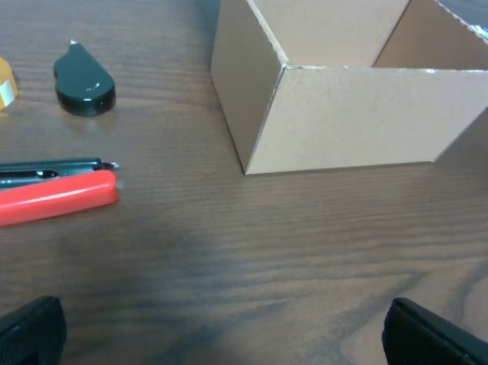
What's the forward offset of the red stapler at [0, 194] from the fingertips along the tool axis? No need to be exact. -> roughly 4in
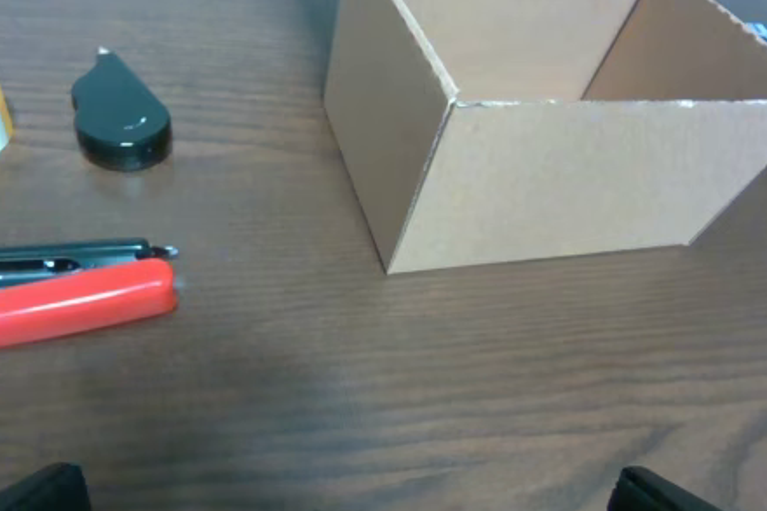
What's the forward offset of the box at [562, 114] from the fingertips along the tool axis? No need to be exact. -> roughly 6in
